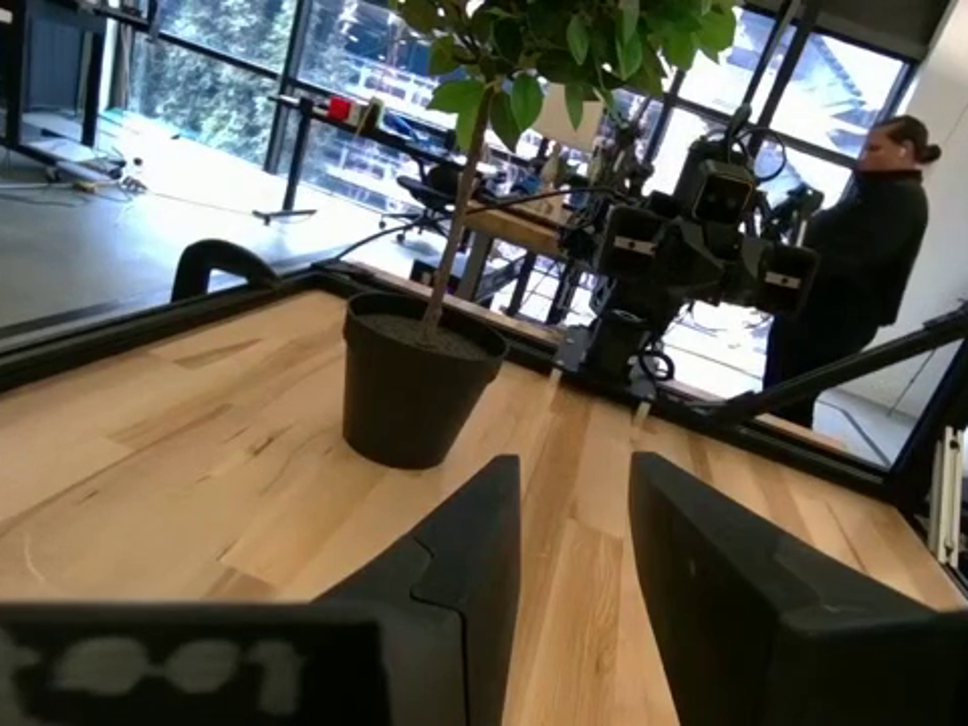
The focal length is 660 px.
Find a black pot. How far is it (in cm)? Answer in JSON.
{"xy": [412, 386], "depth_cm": 43.9}
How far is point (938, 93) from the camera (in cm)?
364.8
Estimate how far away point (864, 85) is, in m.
3.878
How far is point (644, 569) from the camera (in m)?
0.098
